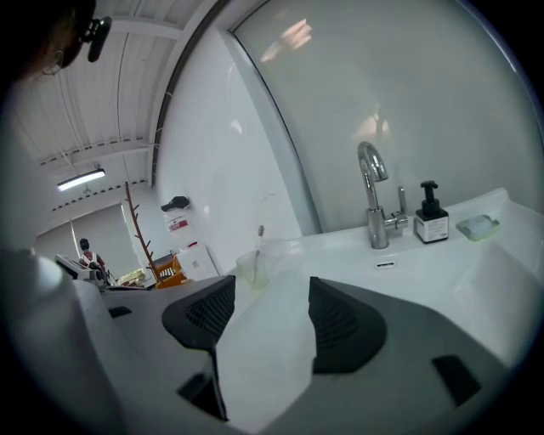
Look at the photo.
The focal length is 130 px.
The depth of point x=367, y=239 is 13 inches.
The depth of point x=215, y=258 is 45 inches.
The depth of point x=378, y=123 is 13 inches.
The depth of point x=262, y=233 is 15 inches.
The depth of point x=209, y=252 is 46 inches.
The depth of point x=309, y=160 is 21 inches.
